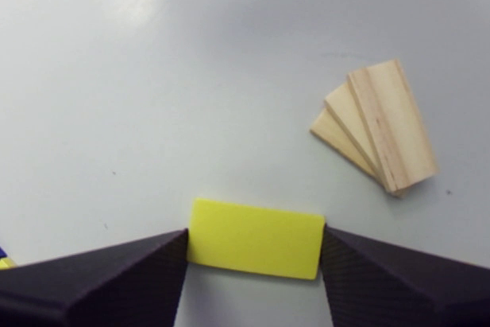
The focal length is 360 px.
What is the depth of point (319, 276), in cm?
11.3
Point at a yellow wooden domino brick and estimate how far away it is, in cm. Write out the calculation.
Position in the image: (254, 239)
Opposite edges: (189, 230), (320, 249)
Size in the image = sqrt((320 - 189)^2 + (249 - 230)^2) = 132 px
True size ≈ 4.2 cm
Distance from the camera = focal length * true size / size in the image = 360 * 4.2 / 132 = 11.5 cm
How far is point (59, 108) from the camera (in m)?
0.123
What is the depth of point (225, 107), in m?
0.122
